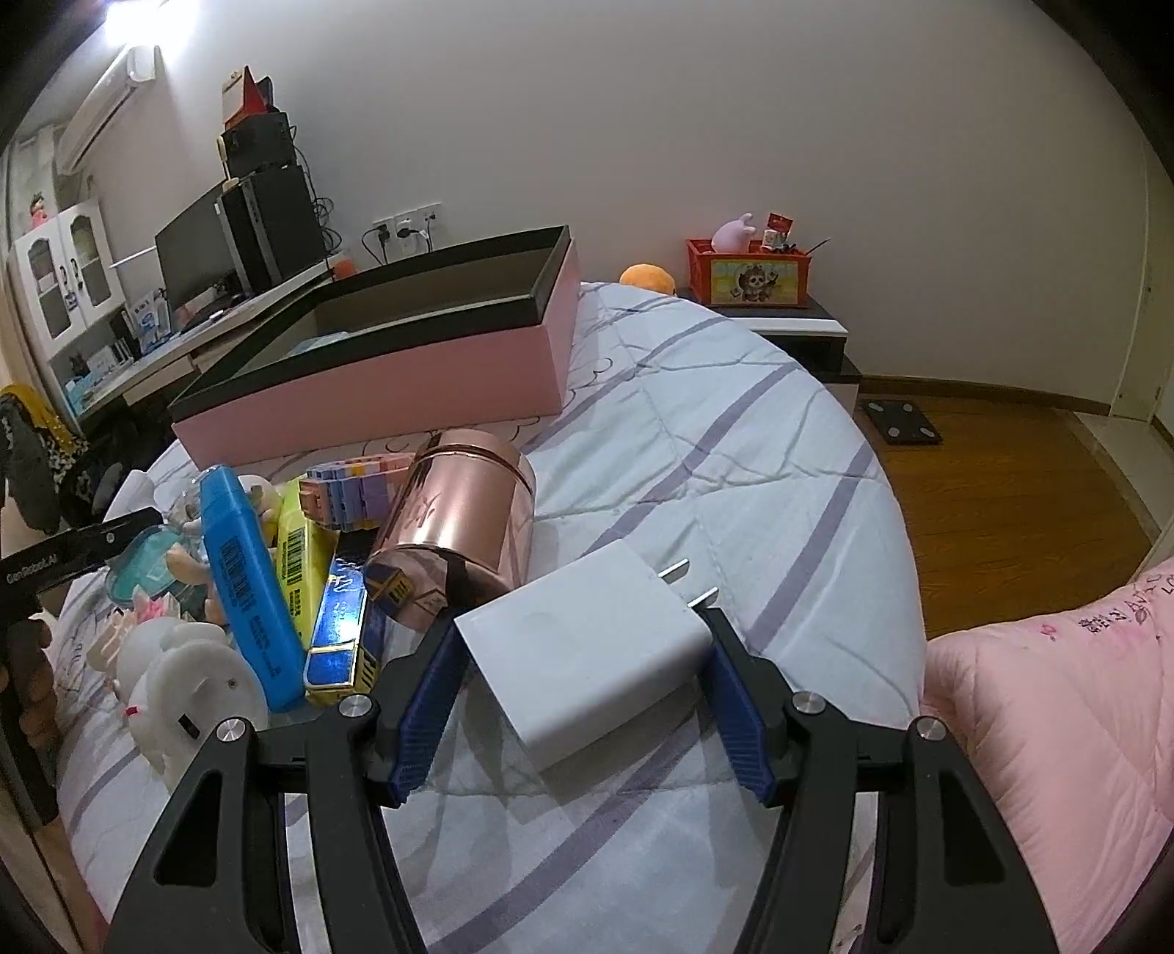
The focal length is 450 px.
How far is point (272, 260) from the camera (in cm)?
92.7
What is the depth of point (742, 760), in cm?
7.3
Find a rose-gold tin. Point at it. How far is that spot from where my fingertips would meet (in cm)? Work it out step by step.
Where the fingertips would meet: pixel (581, 628), depth ~ 12.9 cm
Rose-gold tin: pixel (458, 531), depth ~ 11.2 cm
Ahead = object depth - fingertip depth = 11.2 - 12.9 = -1.7 cm
Right of the fingertips ~ -3.1 cm
Down from the fingertips ~ -2.9 cm
Straight-line distance = sqrt(ahead**2 + right**2 + down**2) = sqrt((-1.7)**2 + (-3.1)**2 + (-2.9)**2) = 4.6 cm
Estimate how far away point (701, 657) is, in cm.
9.6
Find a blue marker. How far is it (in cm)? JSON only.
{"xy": [242, 568], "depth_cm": 12.3}
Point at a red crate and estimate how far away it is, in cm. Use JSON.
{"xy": [760, 276], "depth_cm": 102.7}
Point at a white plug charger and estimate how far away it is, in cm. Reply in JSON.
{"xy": [577, 650], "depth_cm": 9.3}
